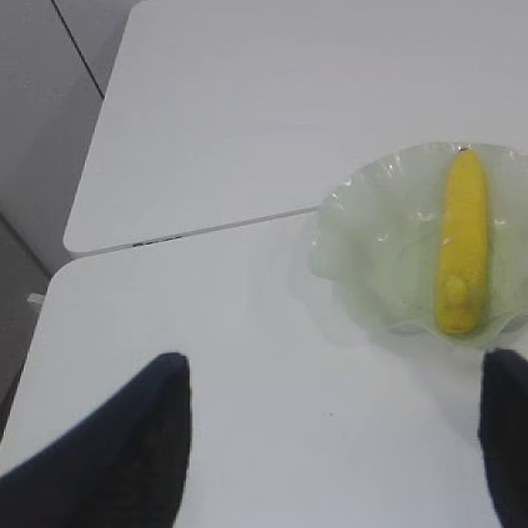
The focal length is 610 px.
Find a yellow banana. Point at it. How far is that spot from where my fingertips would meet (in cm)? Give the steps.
Where the fingertips would meet: pixel (336, 415), depth ~ 12.0 cm
Yellow banana: pixel (462, 290), depth ~ 39.2 cm
Forward = object depth - fingertip depth = 39.2 - 12.0 = 27.2 cm
Right of the fingertips ~ 8.7 cm
Down from the fingertips ~ 0.1 cm
Straight-line distance = sqrt(forward**2 + right**2 + down**2) = sqrt(27.2**2 + 8.7**2 + 0.1**2) = 28.6 cm
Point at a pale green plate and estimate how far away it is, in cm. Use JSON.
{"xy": [378, 234], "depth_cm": 54.4}
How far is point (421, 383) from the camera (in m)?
0.45
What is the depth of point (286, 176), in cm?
64.8
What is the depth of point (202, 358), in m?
0.50
